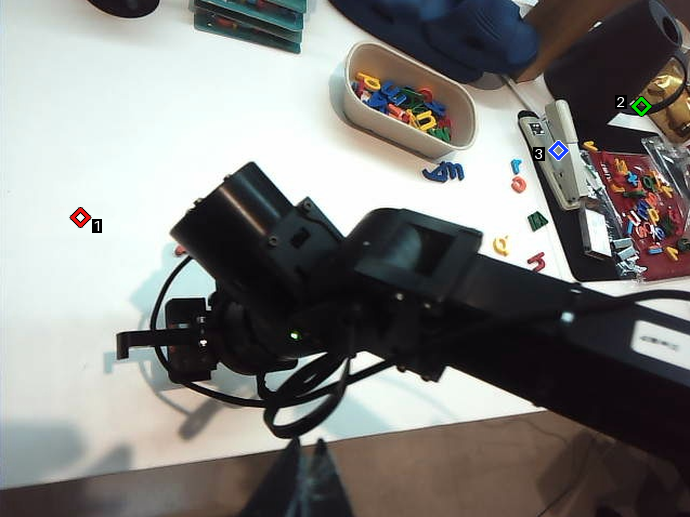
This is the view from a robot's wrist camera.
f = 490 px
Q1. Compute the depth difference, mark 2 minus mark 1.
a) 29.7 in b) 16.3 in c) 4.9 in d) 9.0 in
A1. b) 16.3 in

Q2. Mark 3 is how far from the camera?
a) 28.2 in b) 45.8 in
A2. a) 28.2 in

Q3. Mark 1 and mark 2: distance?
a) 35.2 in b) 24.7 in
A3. a) 35.2 in

